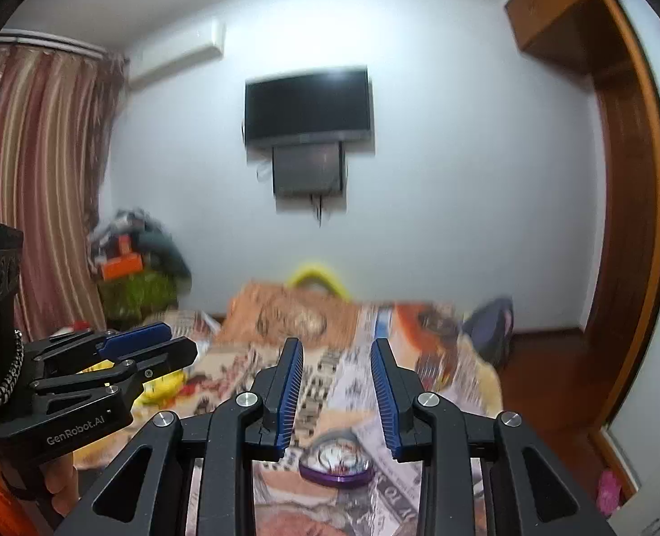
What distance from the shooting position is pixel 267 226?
166.0 cm

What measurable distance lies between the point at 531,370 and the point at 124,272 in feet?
8.387

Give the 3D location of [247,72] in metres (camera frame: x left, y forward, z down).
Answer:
(0.539, 1.426, -1.282)

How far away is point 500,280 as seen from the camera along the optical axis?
153.5 centimetres

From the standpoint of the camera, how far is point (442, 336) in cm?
79.4

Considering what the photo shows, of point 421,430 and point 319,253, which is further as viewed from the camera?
point 319,253

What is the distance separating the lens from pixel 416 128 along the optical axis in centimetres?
139.6

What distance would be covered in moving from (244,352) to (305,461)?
0.442 meters

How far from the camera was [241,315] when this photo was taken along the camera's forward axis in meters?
0.847

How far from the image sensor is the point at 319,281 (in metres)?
1.688

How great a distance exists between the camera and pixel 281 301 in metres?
0.886

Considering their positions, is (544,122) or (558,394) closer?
(558,394)

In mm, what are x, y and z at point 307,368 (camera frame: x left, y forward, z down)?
(49, 567, 215)

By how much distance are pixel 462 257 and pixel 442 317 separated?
82.0 centimetres

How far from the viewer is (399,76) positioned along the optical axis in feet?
4.351

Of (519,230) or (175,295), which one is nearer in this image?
(519,230)

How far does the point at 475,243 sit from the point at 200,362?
154.0 centimetres

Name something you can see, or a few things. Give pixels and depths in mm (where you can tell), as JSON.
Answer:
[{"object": "curtain", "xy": [39, 171]}, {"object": "bed cover", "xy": [296, 317], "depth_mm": 841}]
